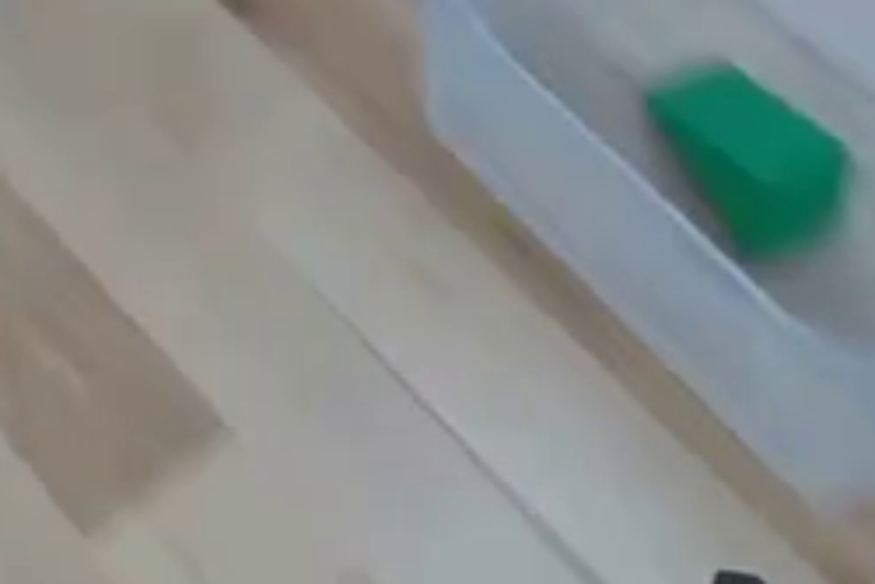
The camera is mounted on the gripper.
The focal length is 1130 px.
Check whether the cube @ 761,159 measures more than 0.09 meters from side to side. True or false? false
